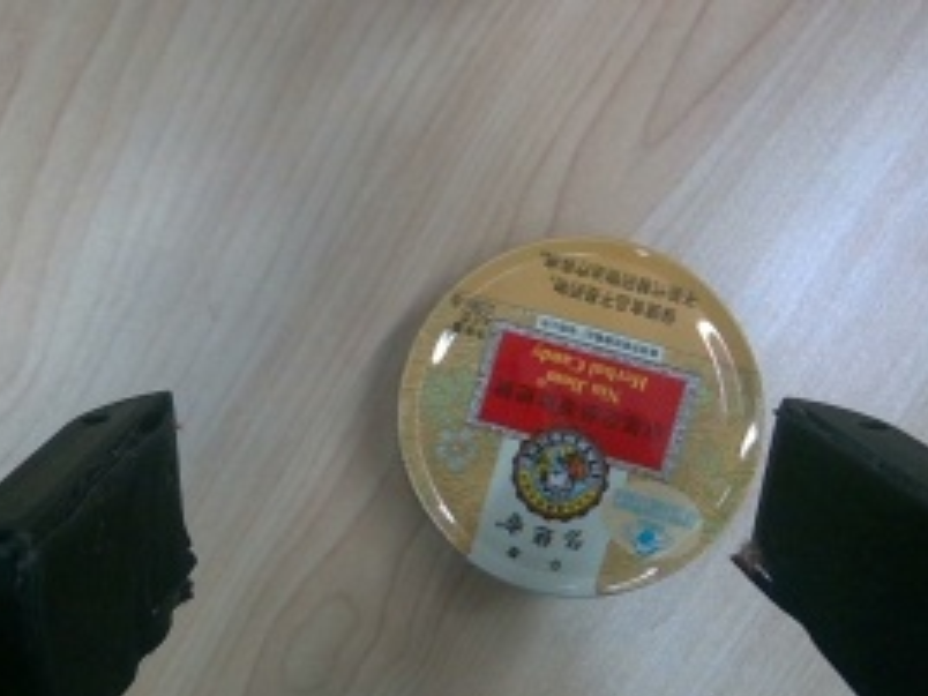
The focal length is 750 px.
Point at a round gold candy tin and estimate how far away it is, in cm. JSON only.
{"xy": [583, 396], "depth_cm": 14.4}
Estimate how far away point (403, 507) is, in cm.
17.0
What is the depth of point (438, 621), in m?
0.169
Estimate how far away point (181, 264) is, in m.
0.174
